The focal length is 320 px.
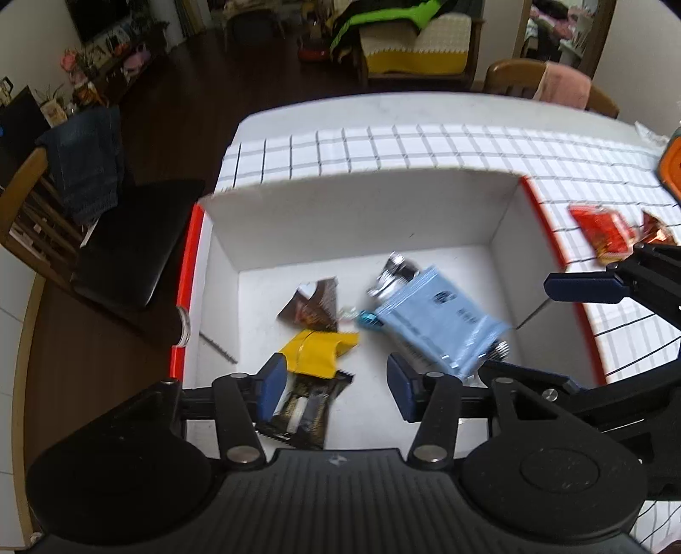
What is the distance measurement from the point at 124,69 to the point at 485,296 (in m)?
3.392

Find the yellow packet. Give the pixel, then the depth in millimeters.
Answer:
(317, 354), 235 millimeters

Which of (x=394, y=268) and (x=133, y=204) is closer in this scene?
(x=394, y=268)

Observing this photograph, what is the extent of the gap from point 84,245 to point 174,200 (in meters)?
0.340

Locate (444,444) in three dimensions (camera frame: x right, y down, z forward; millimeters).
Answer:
(23, 35, 61)

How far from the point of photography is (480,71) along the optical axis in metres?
1.596

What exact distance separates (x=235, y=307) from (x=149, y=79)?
344.3 cm

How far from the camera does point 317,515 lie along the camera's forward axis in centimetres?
4.4

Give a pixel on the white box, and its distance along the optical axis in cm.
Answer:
(358, 209), 26.3 cm

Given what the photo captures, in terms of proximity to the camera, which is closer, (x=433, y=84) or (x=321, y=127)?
(x=321, y=127)

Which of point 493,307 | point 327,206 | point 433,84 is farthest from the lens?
point 433,84

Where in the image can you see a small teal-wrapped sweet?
(368,320)

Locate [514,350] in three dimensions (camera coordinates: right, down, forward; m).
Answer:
(0.167, 0.061, 0.264)

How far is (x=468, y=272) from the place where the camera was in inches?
11.99

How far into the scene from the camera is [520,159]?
1.282 ft

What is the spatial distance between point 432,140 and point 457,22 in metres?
1.624

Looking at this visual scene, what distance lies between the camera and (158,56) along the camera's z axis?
2518 mm

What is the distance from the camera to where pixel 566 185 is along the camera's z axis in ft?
1.202

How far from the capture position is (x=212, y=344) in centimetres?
22.6

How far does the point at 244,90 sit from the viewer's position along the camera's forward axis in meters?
1.835

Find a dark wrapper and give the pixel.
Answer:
(304,416)
